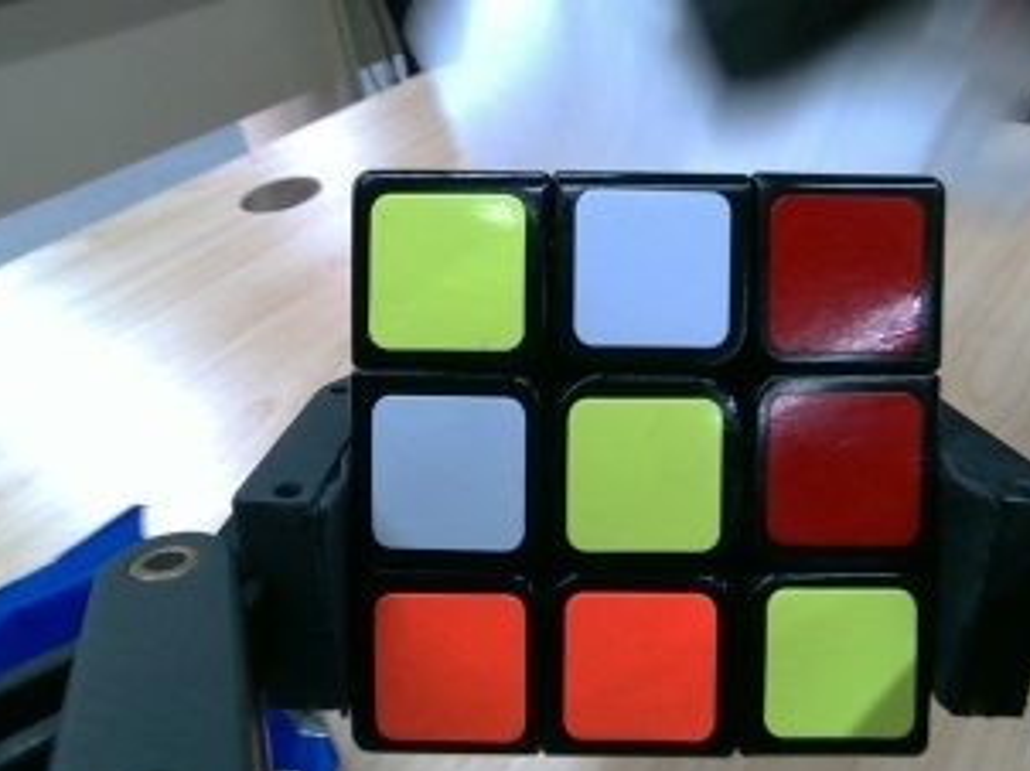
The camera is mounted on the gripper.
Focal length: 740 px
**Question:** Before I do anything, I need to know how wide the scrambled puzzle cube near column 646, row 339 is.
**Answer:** Close to 6.2cm.

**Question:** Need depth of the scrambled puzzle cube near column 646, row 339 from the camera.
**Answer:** 7.7cm.

